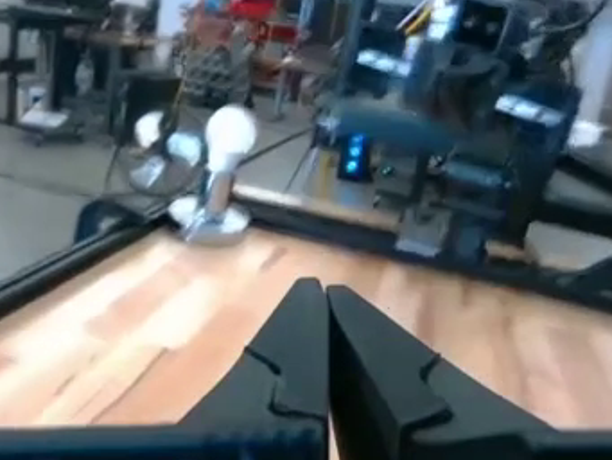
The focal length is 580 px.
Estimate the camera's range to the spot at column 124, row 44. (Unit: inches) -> around 169.3 inches
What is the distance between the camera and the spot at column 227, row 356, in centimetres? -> around 46.4 centimetres
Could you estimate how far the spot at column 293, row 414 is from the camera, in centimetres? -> around 6.2 centimetres
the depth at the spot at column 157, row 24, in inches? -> around 181.3 inches
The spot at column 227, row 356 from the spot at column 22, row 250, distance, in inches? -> around 90.0 inches
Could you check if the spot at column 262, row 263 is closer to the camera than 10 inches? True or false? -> false
